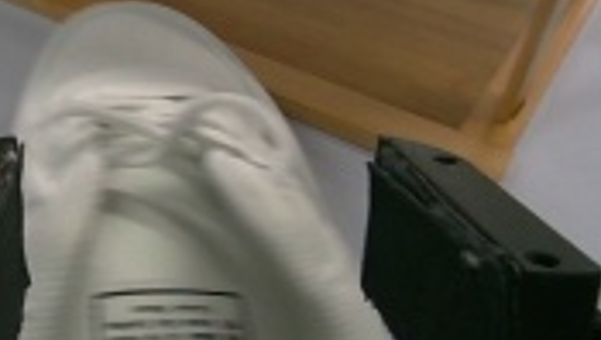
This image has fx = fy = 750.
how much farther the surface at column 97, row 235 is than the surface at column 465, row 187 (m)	0.077
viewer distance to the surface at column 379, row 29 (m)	0.372
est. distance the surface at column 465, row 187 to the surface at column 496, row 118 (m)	0.239
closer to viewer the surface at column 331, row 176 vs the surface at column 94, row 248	surface at column 94, row 248
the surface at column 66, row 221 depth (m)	0.167
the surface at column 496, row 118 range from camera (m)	0.325
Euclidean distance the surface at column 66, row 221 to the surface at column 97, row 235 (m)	0.008
